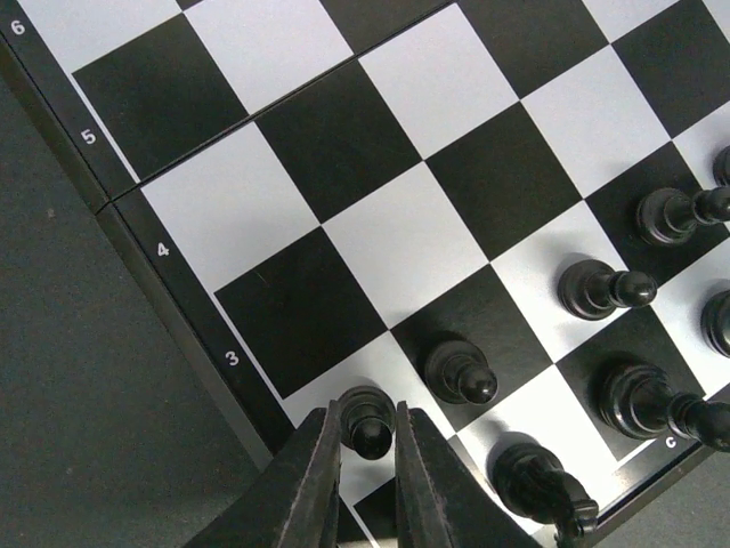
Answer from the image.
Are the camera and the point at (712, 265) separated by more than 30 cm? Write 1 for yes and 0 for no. 0
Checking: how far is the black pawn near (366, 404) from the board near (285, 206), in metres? 0.052 m.
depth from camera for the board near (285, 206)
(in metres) 0.112 m.
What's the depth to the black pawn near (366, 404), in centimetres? 10.6 cm.
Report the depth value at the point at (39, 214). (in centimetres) 12.1 cm.
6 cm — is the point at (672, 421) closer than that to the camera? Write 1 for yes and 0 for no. 0
